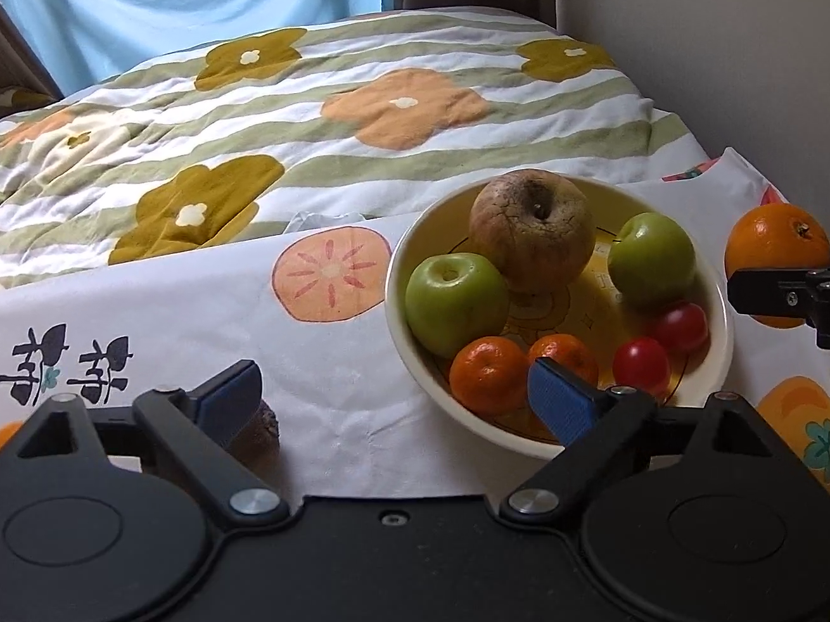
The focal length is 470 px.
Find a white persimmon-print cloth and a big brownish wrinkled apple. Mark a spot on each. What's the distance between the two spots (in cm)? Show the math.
White persimmon-print cloth: at (327, 377), depth: about 25.7 cm
Big brownish wrinkled apple: at (533, 232), depth: about 23.6 cm
Gap in the image plane: about 13.5 cm
Depth gap = 25.7 - 23.6 = 2.1 cm
Total distance = sqrt(gap in the image plane^2 + depth gap^2) = sqrt(13.5^2 + 2.1^2) = 13.7 cm
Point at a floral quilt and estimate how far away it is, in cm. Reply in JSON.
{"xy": [276, 124], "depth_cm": 80.5}
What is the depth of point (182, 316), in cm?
29.3
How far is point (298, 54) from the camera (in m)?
1.010
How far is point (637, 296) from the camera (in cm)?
24.8
